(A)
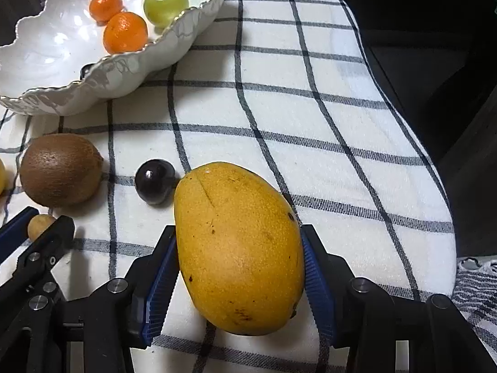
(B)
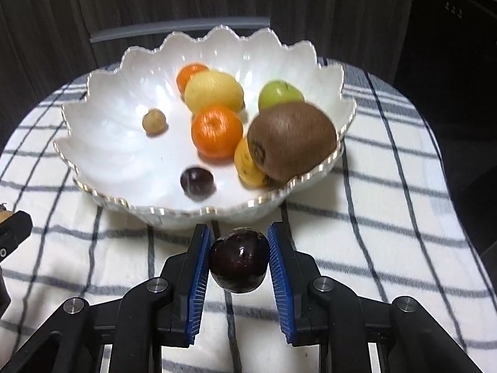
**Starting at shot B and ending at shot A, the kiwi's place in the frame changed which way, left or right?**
Left

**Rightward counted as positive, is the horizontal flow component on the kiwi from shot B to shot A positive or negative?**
Negative

